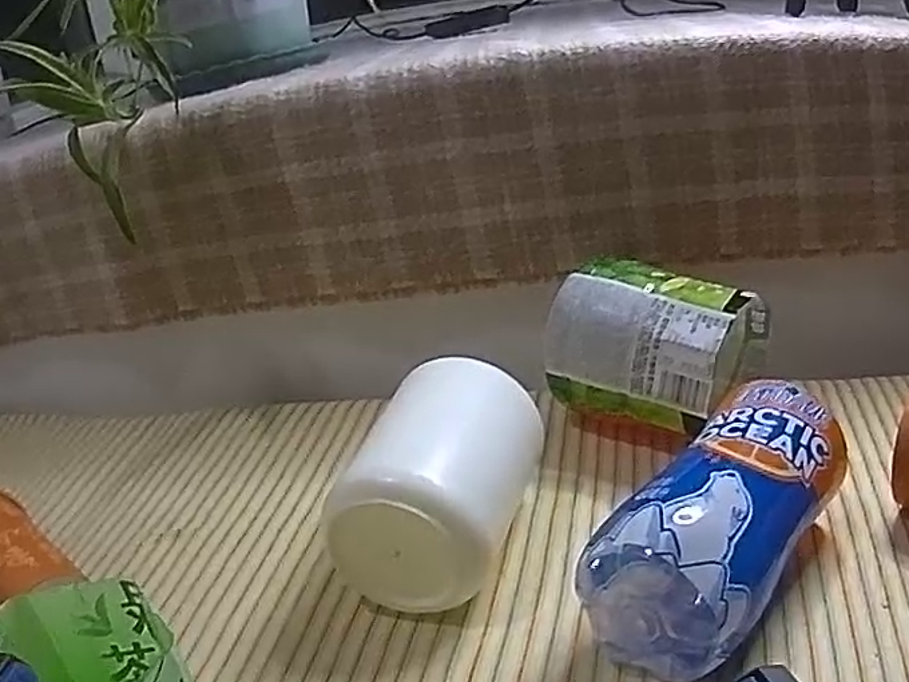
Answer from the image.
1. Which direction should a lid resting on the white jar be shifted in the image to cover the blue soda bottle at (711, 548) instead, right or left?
Right
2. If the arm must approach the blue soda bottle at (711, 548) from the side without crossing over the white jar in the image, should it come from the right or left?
Right
